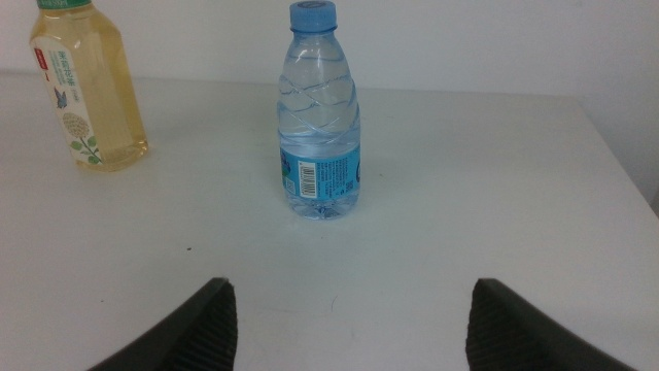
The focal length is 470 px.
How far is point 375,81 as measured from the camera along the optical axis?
24.99 inches

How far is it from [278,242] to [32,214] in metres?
0.221

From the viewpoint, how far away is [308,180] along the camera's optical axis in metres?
0.365

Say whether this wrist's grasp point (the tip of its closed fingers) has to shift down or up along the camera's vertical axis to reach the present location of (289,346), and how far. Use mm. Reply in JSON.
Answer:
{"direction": "down", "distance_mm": 68}

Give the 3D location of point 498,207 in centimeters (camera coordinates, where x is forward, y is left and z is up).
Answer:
(41.0, -14.9, -2.0)

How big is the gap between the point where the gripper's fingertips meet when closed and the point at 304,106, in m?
0.233

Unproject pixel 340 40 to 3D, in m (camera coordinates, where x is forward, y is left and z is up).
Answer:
(0.609, -0.015, 0.189)

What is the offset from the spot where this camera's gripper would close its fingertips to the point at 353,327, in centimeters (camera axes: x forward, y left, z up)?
(18.3, -0.9, -6.0)

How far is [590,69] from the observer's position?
58.6 cm

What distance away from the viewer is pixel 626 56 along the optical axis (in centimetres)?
57.1

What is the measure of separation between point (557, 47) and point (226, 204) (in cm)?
44.7

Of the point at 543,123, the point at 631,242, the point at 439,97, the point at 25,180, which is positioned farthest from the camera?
the point at 439,97

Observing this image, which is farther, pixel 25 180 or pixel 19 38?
pixel 19 38

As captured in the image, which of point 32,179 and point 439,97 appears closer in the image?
point 32,179

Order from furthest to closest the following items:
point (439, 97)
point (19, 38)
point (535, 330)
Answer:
point (19, 38) → point (439, 97) → point (535, 330)

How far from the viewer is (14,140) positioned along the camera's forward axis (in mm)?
521

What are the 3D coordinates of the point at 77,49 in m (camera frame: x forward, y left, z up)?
(0.391, 0.210, 0.113)

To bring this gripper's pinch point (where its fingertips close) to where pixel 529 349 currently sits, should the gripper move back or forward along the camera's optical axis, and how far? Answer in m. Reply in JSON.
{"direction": "back", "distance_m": 0.032}

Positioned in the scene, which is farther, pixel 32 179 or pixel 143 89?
pixel 143 89

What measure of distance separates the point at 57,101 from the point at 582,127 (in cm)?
55.0

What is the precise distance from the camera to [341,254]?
362 mm

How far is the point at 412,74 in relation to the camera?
0.622 meters

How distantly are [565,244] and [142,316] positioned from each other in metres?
0.317

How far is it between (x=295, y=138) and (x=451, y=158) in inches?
7.98

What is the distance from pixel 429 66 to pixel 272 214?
33.0 cm

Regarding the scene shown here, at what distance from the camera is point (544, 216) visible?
397 mm

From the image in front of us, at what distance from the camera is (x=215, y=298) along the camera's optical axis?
0.329 feet
